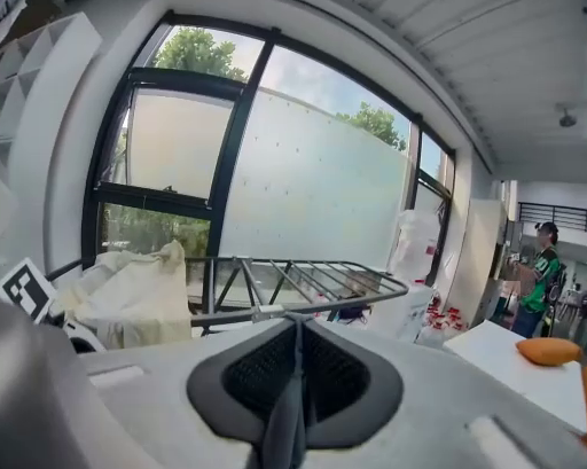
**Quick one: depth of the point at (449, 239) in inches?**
69.0

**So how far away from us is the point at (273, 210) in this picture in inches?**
47.1

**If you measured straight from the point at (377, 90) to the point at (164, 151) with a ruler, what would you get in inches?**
74.3

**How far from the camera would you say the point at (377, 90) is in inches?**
49.7

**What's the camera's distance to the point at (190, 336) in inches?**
11.5

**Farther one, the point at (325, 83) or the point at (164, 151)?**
point at (325, 83)

